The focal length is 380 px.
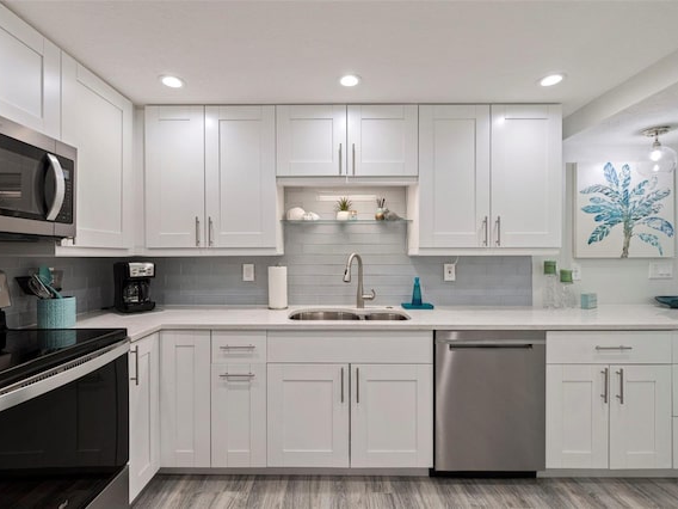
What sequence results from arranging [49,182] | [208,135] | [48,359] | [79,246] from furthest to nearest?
[208,135] > [79,246] > [49,182] > [48,359]

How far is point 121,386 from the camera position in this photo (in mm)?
1673

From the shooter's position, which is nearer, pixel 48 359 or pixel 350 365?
pixel 48 359

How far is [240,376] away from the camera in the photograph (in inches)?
84.0

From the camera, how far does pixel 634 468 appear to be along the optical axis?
2154mm

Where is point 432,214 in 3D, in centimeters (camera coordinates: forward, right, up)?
(247, 61, 26)

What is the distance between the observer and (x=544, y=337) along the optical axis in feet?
7.03

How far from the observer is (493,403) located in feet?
6.96

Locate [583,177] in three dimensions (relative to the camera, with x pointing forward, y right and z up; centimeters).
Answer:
(287, 185, 58)

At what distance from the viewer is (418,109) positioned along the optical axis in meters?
2.45

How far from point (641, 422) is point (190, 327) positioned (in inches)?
103

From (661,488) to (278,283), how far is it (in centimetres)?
254

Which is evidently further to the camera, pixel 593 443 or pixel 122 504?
pixel 593 443

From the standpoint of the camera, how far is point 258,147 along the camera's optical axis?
2443 mm

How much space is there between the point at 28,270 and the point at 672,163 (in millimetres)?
3823

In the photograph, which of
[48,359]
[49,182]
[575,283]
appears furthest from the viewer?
[575,283]

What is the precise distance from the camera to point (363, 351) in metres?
2.14

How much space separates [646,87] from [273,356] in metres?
2.49

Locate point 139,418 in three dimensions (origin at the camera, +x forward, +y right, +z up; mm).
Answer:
(1909, -1026, -842)

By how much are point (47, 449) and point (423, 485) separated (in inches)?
71.7

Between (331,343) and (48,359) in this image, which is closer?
(48,359)

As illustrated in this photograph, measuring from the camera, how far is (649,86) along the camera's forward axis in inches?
79.1

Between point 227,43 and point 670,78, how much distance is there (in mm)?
2178
